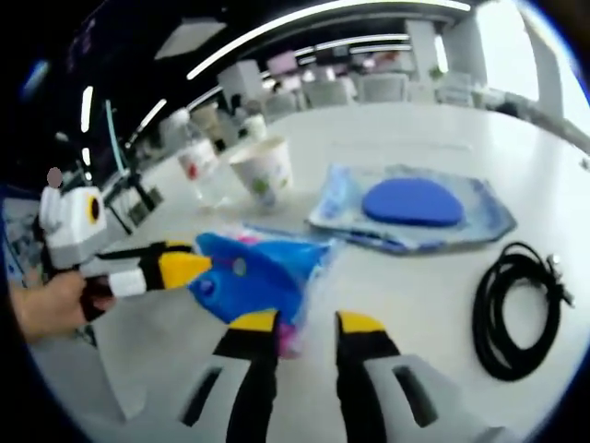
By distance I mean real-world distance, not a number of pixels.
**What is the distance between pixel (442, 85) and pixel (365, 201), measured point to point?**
3.07 m

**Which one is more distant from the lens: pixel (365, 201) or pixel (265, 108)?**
pixel (265, 108)

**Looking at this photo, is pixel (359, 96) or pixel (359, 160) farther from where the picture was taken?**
pixel (359, 96)

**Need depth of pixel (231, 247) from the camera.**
0.16 m

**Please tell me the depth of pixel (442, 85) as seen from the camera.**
1.67 m

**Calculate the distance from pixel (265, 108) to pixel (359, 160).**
2.68 m

